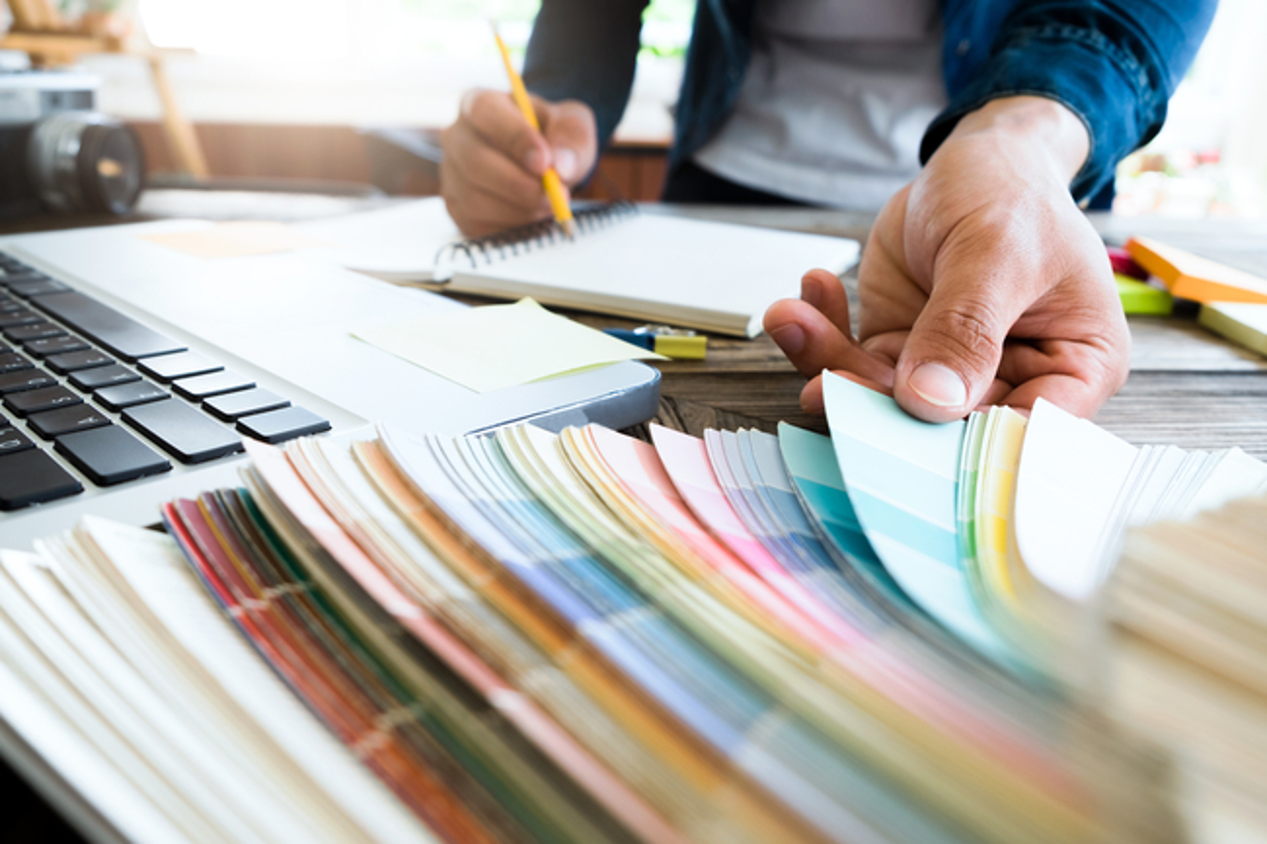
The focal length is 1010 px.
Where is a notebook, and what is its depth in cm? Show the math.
Location: (593, 262)
Edge pixels: (301, 227), (850, 266)
Span in the image = √((850 − 301)² + (266 − 227)²) = 550 px
Real span ≈ 26.4 cm
Depth = focal length × real span ÷ span in the image = 1010 × 26.4 ÷ 550 = 48.5 cm
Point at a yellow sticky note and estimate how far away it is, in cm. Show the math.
Location: (498, 345)
Edge pixels: (353, 334), (661, 357)
Span in the image = √((661 − 353)² + (357 − 334)²) = 309 px
Real span ≈ 10.4 cm
Depth = focal length × real span ÷ span in the image = 1010 × 10.4 ÷ 309 = 34.0 cm
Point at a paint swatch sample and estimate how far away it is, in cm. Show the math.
Location: (907, 501)
Edge pixels: (850, 381), (995, 657)
Span in the image = √((995 − 850)² + (657 − 381)²) = 312 px
Real span ≈ 7.7 cm
Depth = focal length × real span ÷ span in the image = 1010 × 7.7 ÷ 312 = 24.9 cm
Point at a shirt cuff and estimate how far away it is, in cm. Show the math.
Location: (1071, 86)
Edge pixels: (971, 80), (1164, 108)
Span in the image = √((1164 − 971)² + (108 − 80)²) = 195 px
Real span ≈ 9.5 cm
Depth = focal length × real span ÷ span in the image = 1010 × 9.5 ÷ 195 = 49.2 cm
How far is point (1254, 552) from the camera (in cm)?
18.4
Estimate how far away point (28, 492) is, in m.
0.244
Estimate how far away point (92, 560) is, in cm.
22.3
